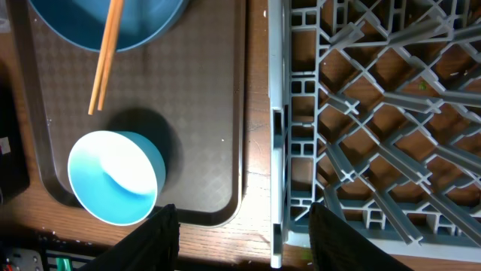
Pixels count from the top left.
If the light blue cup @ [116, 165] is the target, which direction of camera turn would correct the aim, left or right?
left
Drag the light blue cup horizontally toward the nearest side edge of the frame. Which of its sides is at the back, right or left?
right
